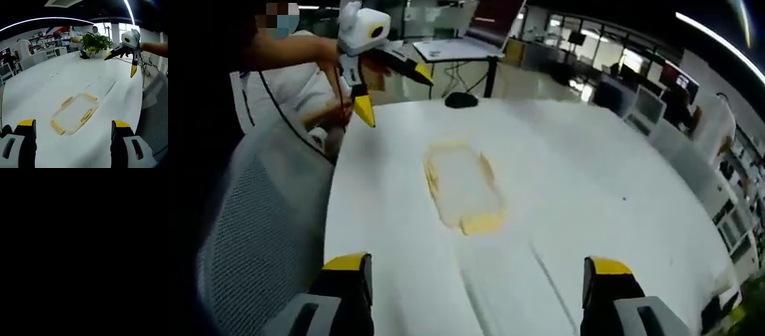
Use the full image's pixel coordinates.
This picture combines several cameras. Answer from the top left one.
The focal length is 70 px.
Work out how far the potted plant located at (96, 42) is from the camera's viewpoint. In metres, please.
~0.746 metres
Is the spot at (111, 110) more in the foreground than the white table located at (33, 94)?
yes
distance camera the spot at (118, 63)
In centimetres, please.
~72.3 centimetres
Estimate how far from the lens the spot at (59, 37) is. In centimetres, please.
~369.9 centimetres
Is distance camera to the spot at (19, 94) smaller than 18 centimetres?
no
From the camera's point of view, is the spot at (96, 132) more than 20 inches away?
no
